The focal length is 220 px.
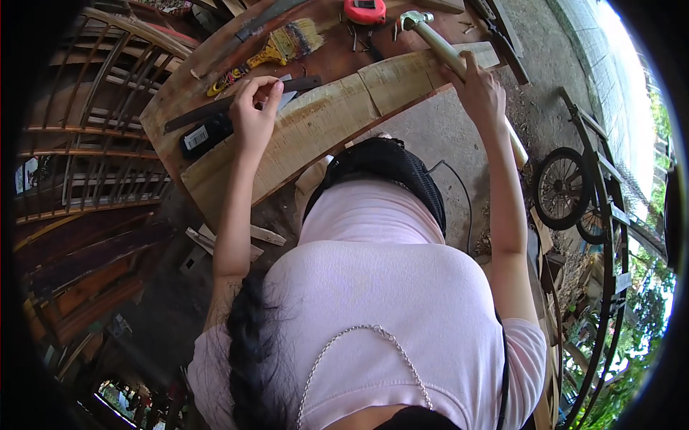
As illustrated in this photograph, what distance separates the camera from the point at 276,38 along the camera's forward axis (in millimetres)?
243

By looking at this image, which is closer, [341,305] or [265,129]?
[341,305]

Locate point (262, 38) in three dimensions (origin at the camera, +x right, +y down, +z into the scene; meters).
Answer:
(-0.140, -0.296, 0.249)

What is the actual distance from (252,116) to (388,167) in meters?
0.236

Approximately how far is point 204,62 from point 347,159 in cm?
30.4

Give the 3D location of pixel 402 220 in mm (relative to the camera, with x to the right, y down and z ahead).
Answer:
(75, 3, 299)

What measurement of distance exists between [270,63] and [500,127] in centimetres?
36.2

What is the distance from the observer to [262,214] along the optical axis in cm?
125.3

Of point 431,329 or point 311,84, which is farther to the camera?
point 311,84

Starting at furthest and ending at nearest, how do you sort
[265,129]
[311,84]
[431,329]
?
[311,84] > [265,129] > [431,329]

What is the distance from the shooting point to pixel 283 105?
0.291 metres

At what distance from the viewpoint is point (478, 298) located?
0.523 feet

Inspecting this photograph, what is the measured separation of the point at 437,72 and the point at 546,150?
1761 mm

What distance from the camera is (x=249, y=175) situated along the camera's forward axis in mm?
276

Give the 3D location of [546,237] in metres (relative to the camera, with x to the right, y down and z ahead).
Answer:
(1.832, 0.180, 1.399)

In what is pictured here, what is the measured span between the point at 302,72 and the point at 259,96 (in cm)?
7.7

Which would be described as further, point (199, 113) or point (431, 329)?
point (199, 113)

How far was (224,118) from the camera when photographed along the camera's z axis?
11.13 inches

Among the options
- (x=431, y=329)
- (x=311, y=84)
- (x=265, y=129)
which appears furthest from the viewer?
(x=311, y=84)

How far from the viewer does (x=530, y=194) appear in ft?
4.369

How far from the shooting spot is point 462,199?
1.400 meters

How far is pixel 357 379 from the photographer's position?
0.406 ft

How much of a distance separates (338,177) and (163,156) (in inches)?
13.77
